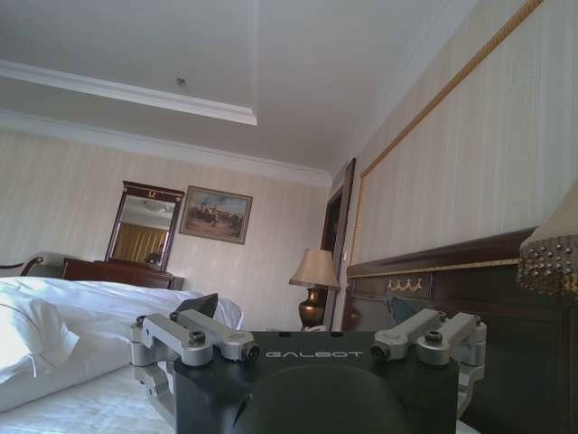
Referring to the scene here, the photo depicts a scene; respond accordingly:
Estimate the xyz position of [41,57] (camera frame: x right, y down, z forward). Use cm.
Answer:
(-213.5, -141.9, 308.6)

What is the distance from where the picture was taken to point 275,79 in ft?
8.69

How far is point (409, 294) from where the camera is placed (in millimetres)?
1475

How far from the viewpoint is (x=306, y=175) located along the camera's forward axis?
4365 mm

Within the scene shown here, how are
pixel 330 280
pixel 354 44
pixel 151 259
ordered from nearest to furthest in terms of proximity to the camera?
pixel 354 44 < pixel 330 280 < pixel 151 259

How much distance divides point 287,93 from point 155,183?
215.6 cm

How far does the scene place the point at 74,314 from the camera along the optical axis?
1146 mm

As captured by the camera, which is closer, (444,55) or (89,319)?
(89,319)

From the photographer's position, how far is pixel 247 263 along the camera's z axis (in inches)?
162.04

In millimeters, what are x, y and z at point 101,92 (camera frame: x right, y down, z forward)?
(-1736, -1195, 3330)

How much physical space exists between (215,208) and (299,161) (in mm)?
1140

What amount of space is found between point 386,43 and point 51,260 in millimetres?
3452

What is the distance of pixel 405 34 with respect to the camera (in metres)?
2.00

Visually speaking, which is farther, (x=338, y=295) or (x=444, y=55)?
(x=338, y=295)

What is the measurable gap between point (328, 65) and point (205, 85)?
4.041 ft

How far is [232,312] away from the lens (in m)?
2.17

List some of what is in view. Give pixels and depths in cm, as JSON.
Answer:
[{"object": "dark headboard", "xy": [424, 289], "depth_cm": 135.3}]

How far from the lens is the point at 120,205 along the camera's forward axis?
4.07 metres
